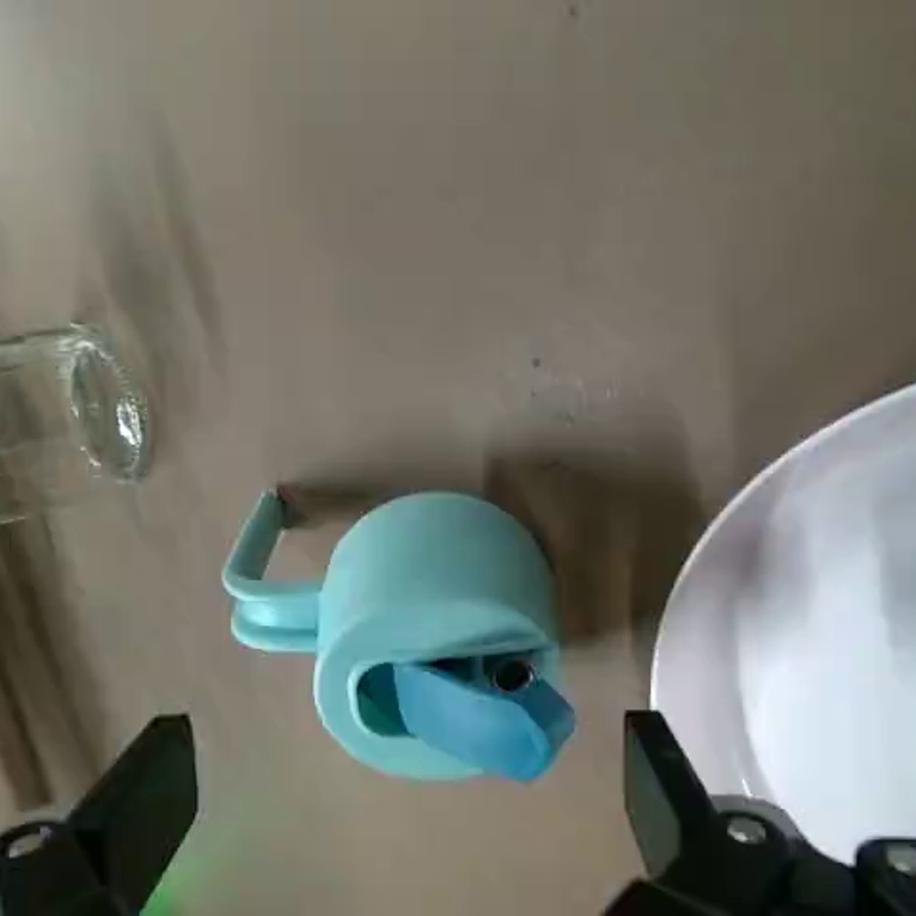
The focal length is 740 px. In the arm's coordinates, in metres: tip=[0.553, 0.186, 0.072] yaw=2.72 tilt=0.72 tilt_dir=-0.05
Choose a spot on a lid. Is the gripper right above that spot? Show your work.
Lid: at (424, 628)
Spot straight below the gripper: (440, 699)
Error right in the image ≈ -0.007 m
Error up in the image ≈ 0.013 m
Image right, in the arm's axes = (cos(yaw), sin(yaw)) = (cos(2.72), sin(2.72)) = (-0.912, 0.409)
Image up, in the arm's axes = (-sin(yaw), cos(yaw)) = (-0.409, -0.912)
Move = error right · image right + error up · image up = -0.007 · (-0.912, 0.409) + 0.013 · (-0.409, -0.912) = (0.001, -0.015) m
Target = tip + move = (0.553, 0.186) + (0.001, -0.015) = (0.554, 0.171) m
Distance to move = √(0.001² + (-0.015)²) = 0.015 m
Lined up (within 0.02 m)? 0.015 < 0.02, so yes
